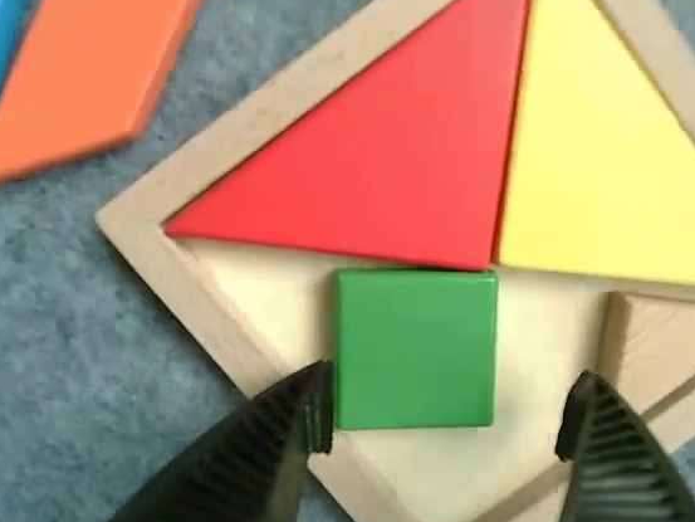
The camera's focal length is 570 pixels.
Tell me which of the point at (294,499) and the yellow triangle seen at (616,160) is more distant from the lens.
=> Looks like the yellow triangle seen at (616,160).
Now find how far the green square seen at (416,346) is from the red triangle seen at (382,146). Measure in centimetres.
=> Best guess: 4.6 centimetres.
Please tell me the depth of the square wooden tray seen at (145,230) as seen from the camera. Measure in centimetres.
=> I'd estimate 12.5 centimetres.
